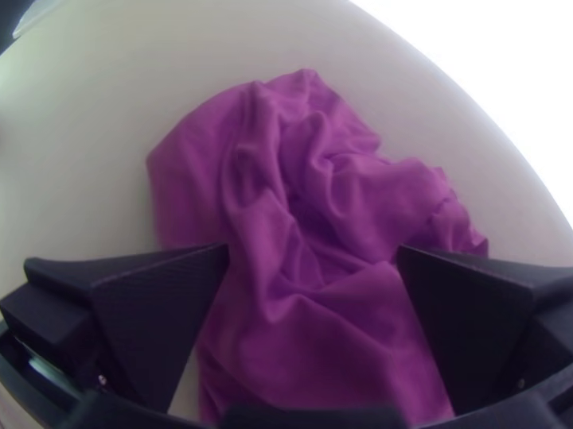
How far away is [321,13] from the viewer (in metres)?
0.286

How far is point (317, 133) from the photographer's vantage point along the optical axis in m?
0.162

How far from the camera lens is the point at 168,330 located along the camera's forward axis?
70 millimetres

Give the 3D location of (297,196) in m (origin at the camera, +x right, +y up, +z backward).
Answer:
(0.006, 0.010, -0.156)

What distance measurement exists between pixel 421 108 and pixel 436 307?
234 millimetres

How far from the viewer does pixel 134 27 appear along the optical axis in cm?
26.7

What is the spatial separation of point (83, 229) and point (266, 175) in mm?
170

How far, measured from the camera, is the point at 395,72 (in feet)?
0.837

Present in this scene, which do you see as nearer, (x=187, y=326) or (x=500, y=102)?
(x=187, y=326)

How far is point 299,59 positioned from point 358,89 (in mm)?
70

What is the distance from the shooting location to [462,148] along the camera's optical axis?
0.227 m

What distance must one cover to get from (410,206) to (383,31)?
0.271 metres

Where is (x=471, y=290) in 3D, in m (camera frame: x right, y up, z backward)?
(0.046, -0.021, -0.057)

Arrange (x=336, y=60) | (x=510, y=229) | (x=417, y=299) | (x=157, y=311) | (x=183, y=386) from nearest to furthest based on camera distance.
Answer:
(x=157, y=311) < (x=417, y=299) < (x=183, y=386) < (x=510, y=229) < (x=336, y=60)

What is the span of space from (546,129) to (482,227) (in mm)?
249

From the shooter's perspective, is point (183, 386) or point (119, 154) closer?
point (183, 386)

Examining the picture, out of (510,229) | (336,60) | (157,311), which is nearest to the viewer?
(157,311)

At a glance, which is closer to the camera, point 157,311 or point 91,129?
point 157,311

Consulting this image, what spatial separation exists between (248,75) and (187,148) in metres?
0.130

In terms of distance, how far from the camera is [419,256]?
0.272 feet

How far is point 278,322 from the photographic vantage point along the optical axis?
12.6cm

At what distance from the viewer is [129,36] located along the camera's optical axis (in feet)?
0.855

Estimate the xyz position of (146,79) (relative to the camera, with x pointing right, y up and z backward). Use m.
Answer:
(-0.152, 0.135, -0.235)
